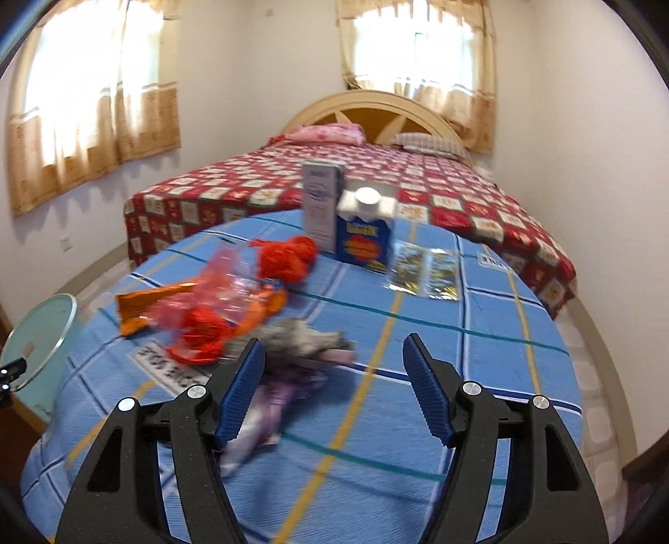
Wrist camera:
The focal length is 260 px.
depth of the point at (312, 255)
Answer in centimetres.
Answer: The point at (312, 255) sits about 31.2 centimetres away.
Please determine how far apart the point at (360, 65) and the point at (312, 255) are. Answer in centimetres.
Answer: 258.1 centimetres or so.
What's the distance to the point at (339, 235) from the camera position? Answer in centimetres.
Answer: Looks like 34.3 centimetres.
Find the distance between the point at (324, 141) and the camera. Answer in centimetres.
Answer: The depth is 191.6 centimetres.
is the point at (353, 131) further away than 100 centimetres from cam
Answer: yes
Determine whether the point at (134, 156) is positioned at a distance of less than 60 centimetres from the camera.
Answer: no
